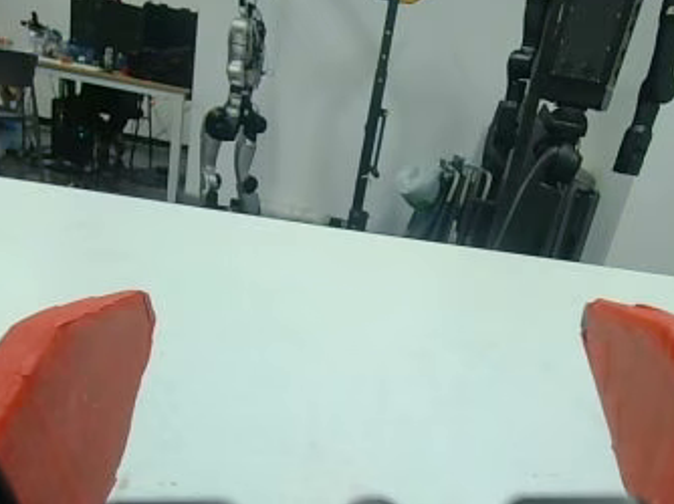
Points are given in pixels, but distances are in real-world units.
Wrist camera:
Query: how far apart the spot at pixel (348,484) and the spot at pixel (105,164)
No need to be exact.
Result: I'd say 360 centimetres.
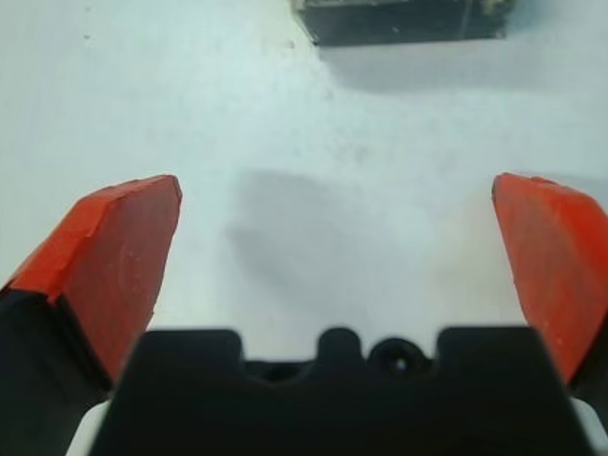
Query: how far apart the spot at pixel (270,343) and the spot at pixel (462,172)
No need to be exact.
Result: I'd say 7 centimetres.
